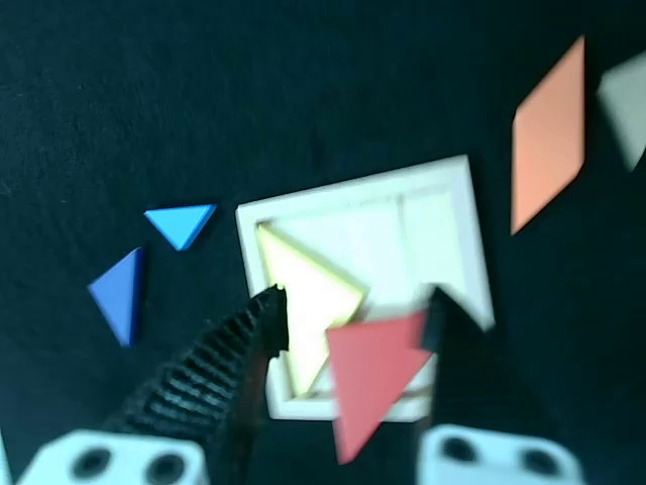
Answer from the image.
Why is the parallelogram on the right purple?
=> The parallelogram on the right is orange, not purple.
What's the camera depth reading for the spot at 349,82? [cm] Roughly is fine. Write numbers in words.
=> Twenty-three centimetres.
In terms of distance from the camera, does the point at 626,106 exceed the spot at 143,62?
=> No.
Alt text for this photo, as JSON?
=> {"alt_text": "A robot gripper holds a red triangular piece over a white square tray, with other colored shapes on a dark surface."}
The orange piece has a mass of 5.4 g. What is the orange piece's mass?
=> 5.4 g
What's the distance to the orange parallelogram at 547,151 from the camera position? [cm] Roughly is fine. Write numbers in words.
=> Twenty centimetres.
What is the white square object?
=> It is a shallow tray, which looks like the frame of a shape puzzle.
